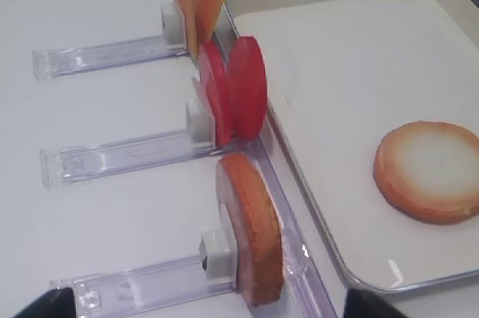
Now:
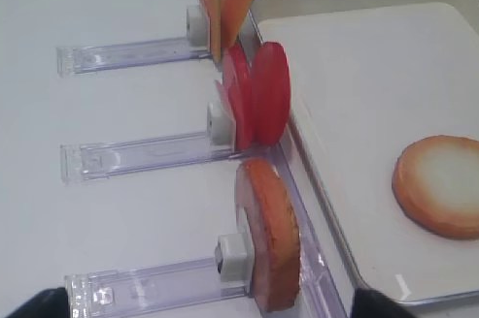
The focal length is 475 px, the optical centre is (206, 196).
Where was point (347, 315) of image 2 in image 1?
[334, 305]
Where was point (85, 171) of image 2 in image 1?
[67, 174]
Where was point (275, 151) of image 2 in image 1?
[255, 145]
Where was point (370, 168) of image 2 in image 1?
[351, 157]
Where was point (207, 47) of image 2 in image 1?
[184, 45]
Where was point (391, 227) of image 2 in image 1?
[373, 215]
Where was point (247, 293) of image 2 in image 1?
[234, 288]
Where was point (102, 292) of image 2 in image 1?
[88, 295]
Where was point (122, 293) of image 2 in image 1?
[109, 295]
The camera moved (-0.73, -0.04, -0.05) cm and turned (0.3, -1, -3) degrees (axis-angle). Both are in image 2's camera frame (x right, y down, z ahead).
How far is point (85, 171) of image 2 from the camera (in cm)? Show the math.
Same point in image 1: (67, 174)
Lens distortion: small
Without the rotation = (67, 174) rotated by (-0.3, 1, 3) degrees = (77, 170)
Parallax in x = 77 - 85 = -8 px, too small to triangulate
Depth by eye ~ 40.5 cm
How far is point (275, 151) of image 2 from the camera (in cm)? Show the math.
Same point in image 1: (255, 145)
Lens distortion: small
Without the rotation = (255, 145) rotated by (-0.3, 1, 3) degrees = (266, 150)
Parallax in x = 266 - 275 = -9 px, too small to triangulate
Depth by eye ~ 41.5 cm
